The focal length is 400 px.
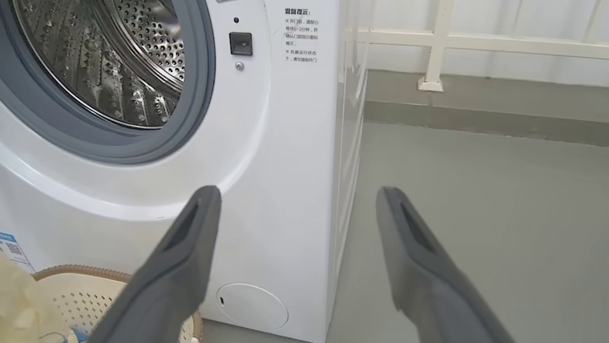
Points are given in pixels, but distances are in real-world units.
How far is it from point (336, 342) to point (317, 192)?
0.304 metres

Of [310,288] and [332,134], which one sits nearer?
[332,134]

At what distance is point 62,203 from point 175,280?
0.547 metres

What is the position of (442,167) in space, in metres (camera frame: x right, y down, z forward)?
(0.333, -0.010, 0.982)

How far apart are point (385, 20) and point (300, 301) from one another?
2.926 ft

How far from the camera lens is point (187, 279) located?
7.4cm

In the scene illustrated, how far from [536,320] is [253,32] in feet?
2.018

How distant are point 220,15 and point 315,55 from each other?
0.096m

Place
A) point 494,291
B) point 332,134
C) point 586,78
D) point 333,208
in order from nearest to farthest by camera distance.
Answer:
1. point 332,134
2. point 333,208
3. point 494,291
4. point 586,78

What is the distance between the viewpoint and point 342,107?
380 mm

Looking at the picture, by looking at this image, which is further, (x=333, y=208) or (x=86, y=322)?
(x=86, y=322)

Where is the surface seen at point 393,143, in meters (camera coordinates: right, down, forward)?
(0.238, -0.077, 1.078)

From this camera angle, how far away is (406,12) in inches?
43.98

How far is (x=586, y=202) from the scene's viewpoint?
879 mm

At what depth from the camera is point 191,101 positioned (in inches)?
15.77

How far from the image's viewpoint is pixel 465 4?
108.4 centimetres

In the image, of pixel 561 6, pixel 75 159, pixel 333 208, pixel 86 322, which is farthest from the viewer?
pixel 561 6

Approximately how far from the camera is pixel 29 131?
48.9 centimetres

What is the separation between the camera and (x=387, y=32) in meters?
1.100

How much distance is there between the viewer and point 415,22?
1.125 meters

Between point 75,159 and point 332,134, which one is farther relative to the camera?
point 75,159

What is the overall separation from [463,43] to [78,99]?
97.4 centimetres

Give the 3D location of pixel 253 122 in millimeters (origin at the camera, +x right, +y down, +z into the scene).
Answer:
(-52, -50, 400)
